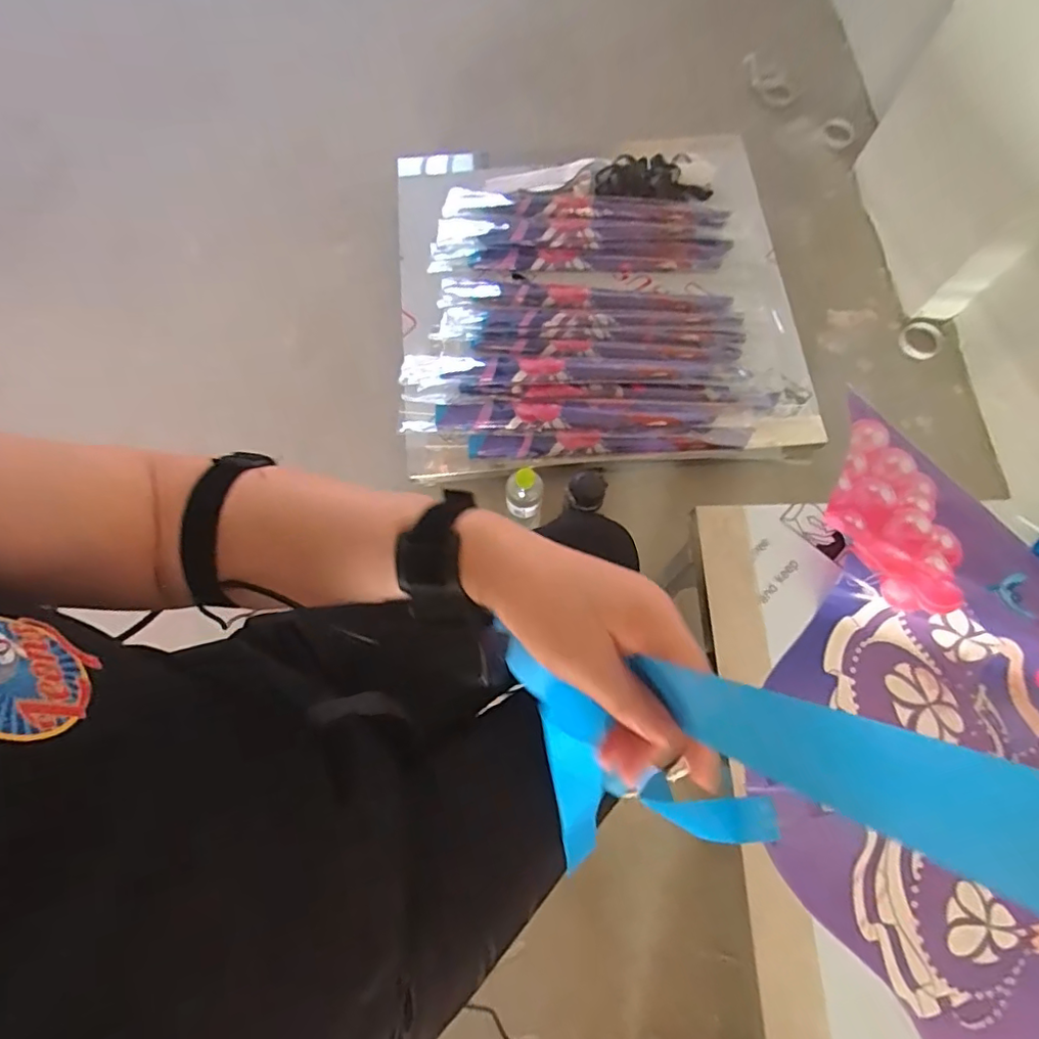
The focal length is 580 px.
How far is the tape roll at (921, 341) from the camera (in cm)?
128.3
